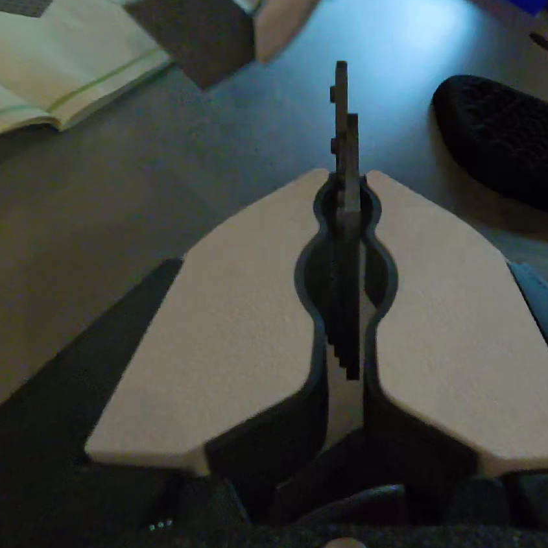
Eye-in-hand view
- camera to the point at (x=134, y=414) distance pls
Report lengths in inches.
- roughly 2.9 in
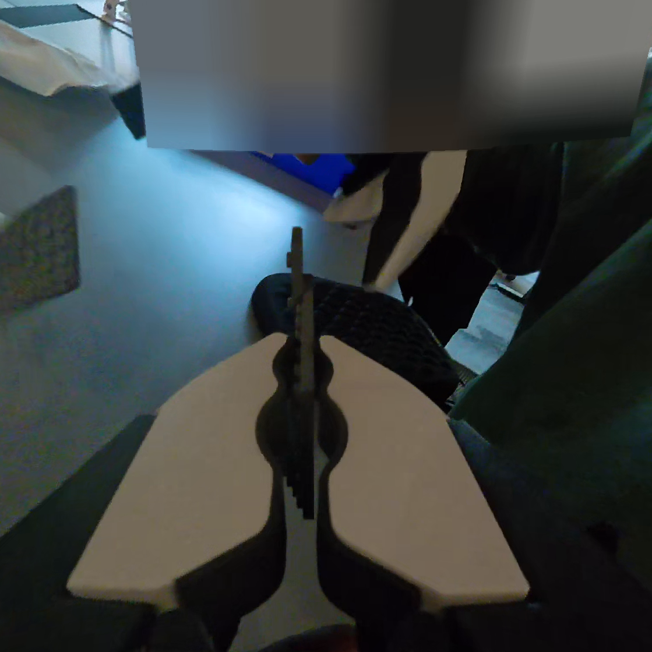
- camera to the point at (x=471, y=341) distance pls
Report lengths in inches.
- roughly 99.4 in
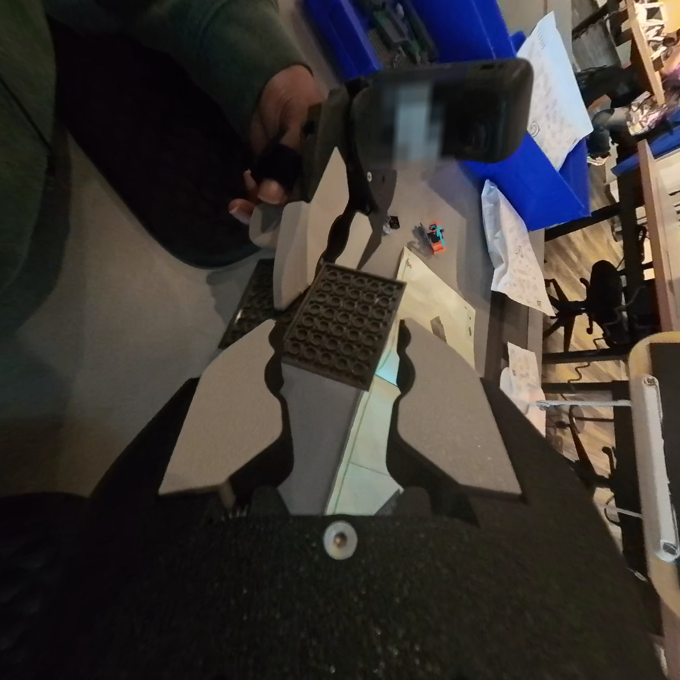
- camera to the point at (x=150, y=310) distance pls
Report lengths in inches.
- roughly 8.7 in
